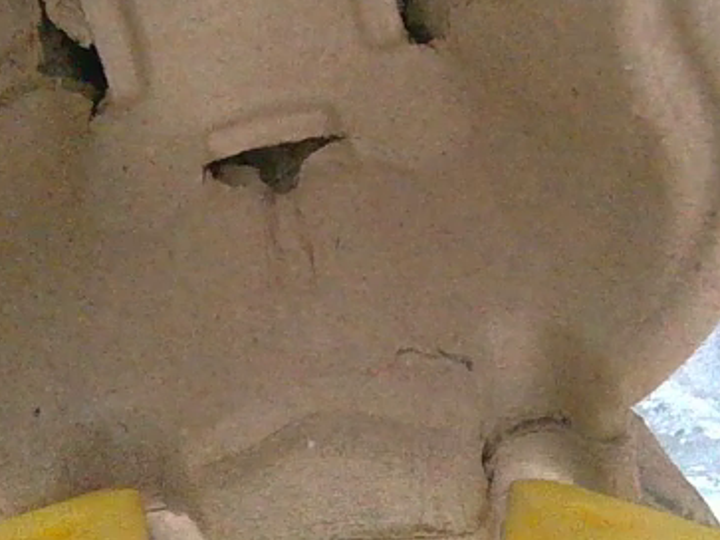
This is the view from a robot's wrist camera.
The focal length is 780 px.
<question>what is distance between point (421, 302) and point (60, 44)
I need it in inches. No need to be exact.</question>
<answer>The distance is about 2 inches.</answer>
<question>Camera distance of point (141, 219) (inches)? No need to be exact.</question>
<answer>Approximately 4 inches.</answer>
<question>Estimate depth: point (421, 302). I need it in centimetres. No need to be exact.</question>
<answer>Depth: 10 centimetres.</answer>
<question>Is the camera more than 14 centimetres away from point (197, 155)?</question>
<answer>no</answer>
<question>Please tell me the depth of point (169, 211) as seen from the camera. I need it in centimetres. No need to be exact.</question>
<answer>11 centimetres.</answer>
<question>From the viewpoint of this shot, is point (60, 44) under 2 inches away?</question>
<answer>no</answer>
